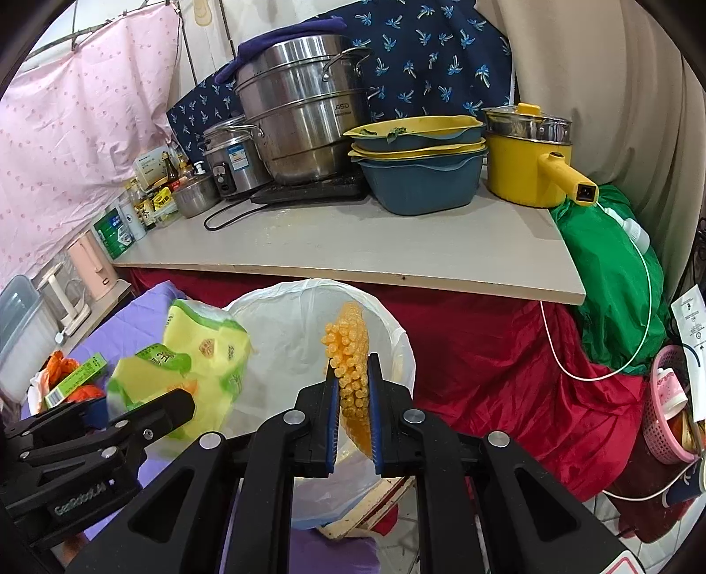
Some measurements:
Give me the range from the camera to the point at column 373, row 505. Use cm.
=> Looks like 33.3 cm.
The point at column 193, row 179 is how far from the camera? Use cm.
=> About 75.5 cm from the camera.
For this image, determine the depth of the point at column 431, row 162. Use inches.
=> Somewhere near 13.2 in.
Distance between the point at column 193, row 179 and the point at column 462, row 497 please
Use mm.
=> Roughly 1020 mm.
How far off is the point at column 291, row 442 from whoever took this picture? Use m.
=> It's about 0.070 m away.
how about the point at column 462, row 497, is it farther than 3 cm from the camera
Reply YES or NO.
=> YES
